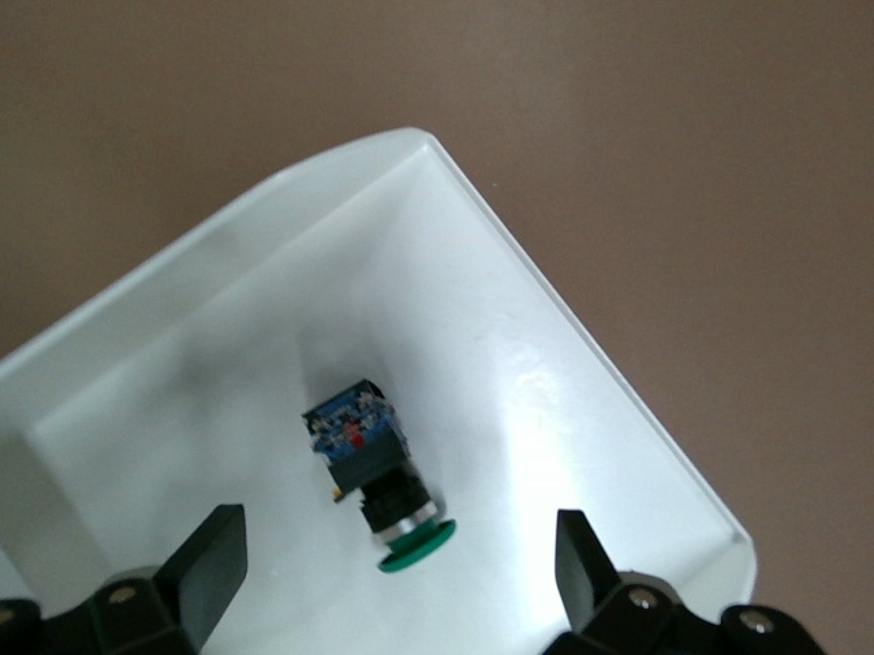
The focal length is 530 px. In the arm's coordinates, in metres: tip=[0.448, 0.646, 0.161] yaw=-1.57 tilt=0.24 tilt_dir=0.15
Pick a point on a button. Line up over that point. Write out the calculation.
Button: at (372, 472)
Where the gripper would land: (420, 484)
Offset right in the picture ≈ -0.020 m
Offset up in the picture ≈ 0.006 m
Picture right, in the arm's axes = (cos(yaw), sin(yaw)) = (cos(-1.57), sin(-1.57)) = (0.001, -1.000)
Picture up, in the arm's axes = (-sin(yaw), cos(yaw)) = (1.000, 0.001)
Move = offset right * picture right + offset up * picture up = -0.020 * (0.001, -1.000) + 0.006 * (1.000, 0.001) = (0.006, 0.020) m
Target = tip + move = (0.448, 0.646) + (0.006, 0.020) = (0.454, 0.666) m
Distance to move = sqrt(0.006^2 + 0.020^2) = 0.021 m
Already lined up (within 0.02 m)? 0.021 >= 0.02, so no
